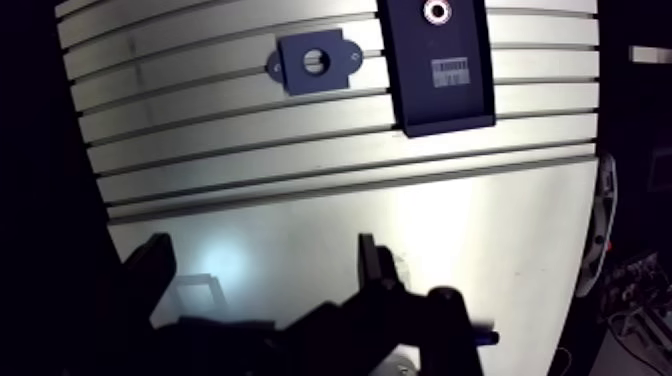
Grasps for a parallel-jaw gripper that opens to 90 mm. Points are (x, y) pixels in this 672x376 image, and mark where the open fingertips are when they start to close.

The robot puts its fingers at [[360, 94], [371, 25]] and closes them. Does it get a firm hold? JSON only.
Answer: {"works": false, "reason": "slips"}

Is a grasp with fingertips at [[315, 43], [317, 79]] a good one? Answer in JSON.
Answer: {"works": false, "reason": "too_narrow"}

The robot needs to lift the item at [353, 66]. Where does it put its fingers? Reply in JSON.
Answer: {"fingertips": [[309, 26], [319, 96]]}

